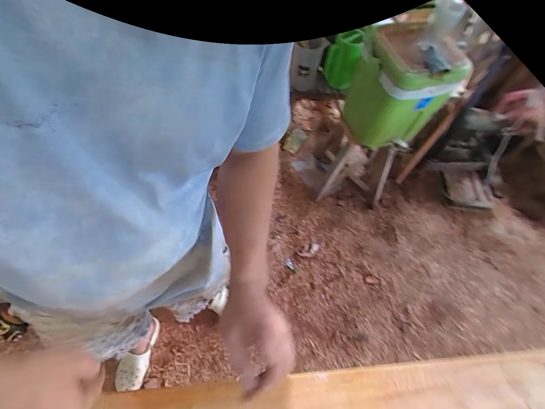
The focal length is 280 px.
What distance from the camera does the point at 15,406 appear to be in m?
0.249

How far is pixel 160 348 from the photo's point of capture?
3.771 feet

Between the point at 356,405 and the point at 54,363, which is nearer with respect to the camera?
the point at 54,363

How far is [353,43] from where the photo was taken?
3.399 ft

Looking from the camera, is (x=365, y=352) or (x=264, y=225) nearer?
(x=264, y=225)

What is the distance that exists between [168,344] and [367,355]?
0.836m

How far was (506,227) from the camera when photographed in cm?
135.0

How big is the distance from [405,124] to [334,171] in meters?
0.369

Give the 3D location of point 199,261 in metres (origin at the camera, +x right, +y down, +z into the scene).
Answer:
(-0.127, 0.098, 0.478)

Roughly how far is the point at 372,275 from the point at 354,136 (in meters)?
0.681

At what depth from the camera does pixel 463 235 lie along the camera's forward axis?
1.343m

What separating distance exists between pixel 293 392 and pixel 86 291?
11.69 inches

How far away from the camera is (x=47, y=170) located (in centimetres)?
20.1

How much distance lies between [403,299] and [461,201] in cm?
53.7

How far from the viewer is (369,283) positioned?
129.6cm

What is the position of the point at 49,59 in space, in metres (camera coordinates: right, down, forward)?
(-0.131, -0.085, 0.161)

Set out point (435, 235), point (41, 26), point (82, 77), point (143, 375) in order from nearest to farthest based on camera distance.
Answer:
point (41, 26) < point (82, 77) < point (143, 375) < point (435, 235)

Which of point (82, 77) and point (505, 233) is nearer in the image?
point (82, 77)

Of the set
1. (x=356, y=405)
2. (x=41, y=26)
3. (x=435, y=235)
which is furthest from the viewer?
(x=435, y=235)

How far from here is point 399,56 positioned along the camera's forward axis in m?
0.787

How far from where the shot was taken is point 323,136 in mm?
1591

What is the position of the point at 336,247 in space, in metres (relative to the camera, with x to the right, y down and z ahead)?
(0.317, 0.213, 1.372)

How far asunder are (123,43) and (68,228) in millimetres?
163
